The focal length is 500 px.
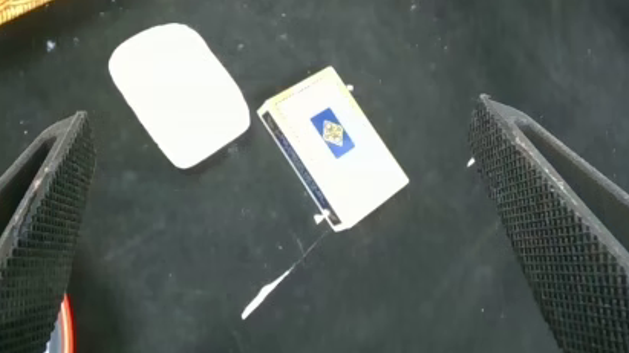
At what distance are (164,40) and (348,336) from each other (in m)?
0.213

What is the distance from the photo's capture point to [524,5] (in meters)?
0.493

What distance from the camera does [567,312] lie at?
0.095 metres

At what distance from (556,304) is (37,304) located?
0.303 ft

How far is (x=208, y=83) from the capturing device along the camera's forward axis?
297 millimetres

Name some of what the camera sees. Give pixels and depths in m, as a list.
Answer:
- white rounded block [179, 95]: 0.286 m
- blue diamond [335, 148]: 0.326 m

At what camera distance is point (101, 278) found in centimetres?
25.3

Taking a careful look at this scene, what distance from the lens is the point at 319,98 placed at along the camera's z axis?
13.02 inches

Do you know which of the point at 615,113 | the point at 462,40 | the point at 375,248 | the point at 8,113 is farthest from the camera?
the point at 615,113

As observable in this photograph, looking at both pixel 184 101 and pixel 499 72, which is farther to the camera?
pixel 499 72

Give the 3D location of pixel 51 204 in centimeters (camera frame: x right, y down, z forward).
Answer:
(-4.9, 0.5, 8.7)

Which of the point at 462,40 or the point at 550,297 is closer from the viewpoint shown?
the point at 550,297

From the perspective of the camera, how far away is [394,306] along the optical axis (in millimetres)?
334

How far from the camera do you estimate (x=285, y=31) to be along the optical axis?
0.355 m

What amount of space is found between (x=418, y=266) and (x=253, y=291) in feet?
0.398

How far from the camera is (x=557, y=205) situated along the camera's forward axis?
94 millimetres

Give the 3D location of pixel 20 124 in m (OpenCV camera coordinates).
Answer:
(-0.164, -0.028, 0.253)

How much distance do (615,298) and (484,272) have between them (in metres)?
0.308
